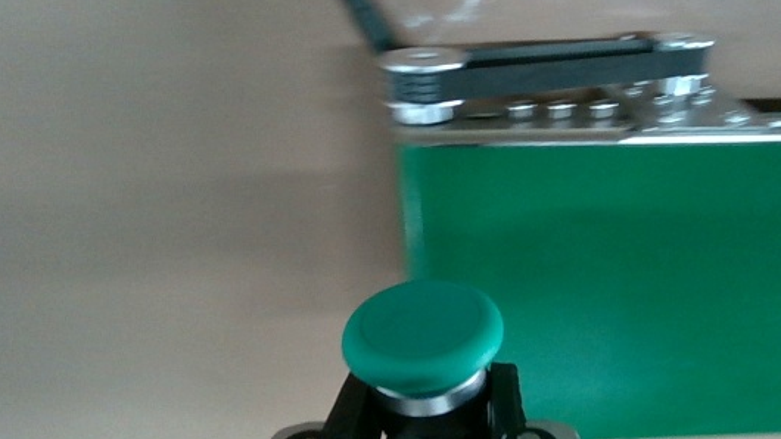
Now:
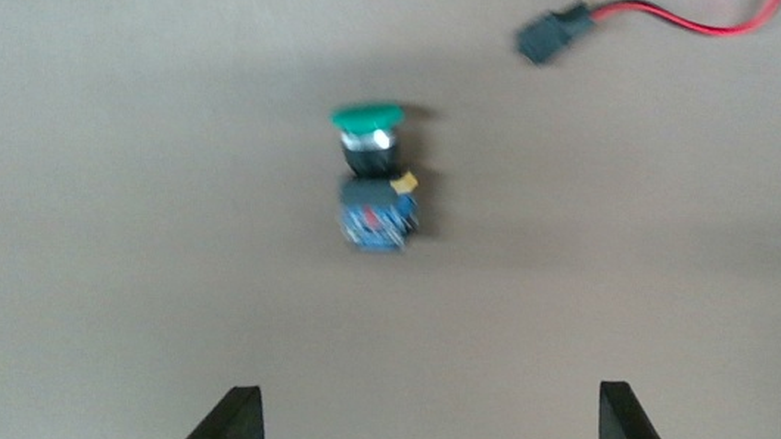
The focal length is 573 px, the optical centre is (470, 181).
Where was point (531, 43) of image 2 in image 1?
out of view
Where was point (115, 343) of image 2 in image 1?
out of view
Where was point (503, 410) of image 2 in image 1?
out of view
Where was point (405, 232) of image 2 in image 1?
out of view
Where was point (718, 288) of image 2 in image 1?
[106, 22]
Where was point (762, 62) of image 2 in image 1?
out of view
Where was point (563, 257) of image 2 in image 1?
out of view
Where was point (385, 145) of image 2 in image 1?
out of view
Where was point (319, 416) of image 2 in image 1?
out of view
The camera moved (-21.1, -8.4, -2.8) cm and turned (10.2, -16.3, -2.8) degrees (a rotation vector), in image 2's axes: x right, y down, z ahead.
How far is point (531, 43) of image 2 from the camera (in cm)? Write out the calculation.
In image 1: out of view, so can't triangulate
Depth by eye: about 28.5 cm
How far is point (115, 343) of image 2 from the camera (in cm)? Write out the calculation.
In image 1: out of view, so can't triangulate
Depth by eye: about 42.3 cm
